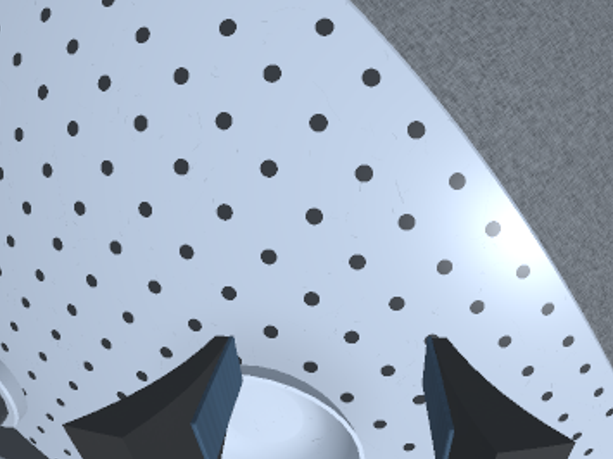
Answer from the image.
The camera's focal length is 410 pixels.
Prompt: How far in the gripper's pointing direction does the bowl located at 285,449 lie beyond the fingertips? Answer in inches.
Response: 5.0 in

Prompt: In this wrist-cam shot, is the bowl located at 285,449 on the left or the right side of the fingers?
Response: Left

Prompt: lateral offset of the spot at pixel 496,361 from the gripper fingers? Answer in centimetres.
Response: Right: 10.3 cm

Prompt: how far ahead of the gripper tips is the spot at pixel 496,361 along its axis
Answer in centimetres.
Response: 13.9 cm

